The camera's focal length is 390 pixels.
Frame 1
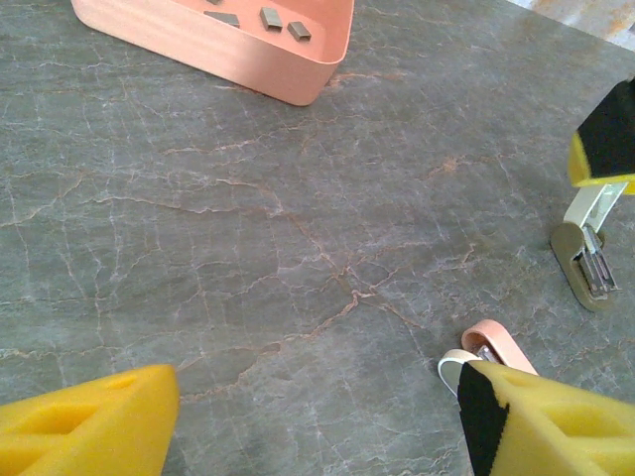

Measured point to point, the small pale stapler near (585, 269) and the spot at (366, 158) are 18.2 cm apart.
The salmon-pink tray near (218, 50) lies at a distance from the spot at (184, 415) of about 21.1 cm.
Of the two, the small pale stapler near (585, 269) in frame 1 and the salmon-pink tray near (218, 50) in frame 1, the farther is the small pale stapler.
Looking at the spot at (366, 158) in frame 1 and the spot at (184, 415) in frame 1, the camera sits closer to the spot at (184, 415) in frame 1.
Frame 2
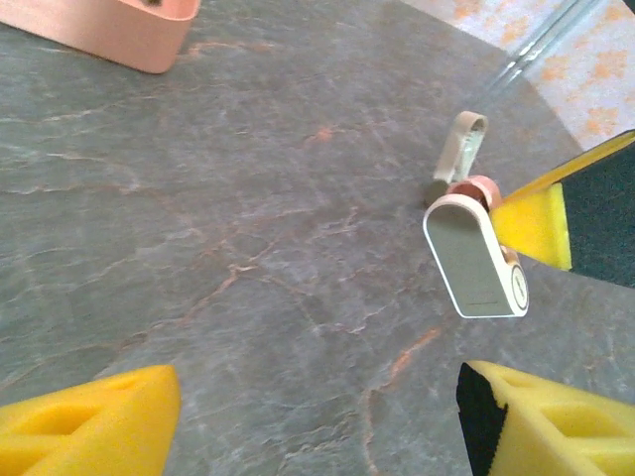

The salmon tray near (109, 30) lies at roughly 21.9 cm from the camera.
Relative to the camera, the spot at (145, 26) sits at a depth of 21.8 cm.
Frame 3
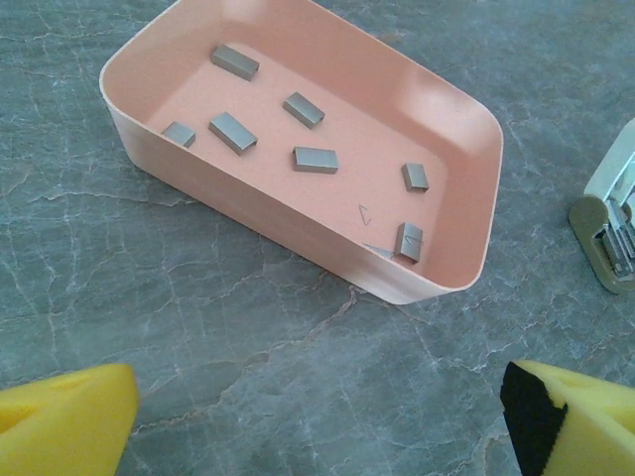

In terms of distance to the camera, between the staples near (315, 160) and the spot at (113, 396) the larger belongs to the staples near (315, 160).
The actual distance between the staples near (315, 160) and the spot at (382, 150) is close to 5.2 cm.
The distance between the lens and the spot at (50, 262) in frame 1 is 17.4 cm.
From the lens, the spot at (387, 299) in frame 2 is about 24.3 cm away.
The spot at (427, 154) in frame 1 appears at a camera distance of 30.9 cm.
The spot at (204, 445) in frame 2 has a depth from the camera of 15.2 cm.
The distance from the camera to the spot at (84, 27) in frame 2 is 21.6 cm.
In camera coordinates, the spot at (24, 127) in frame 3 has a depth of 17.9 cm.
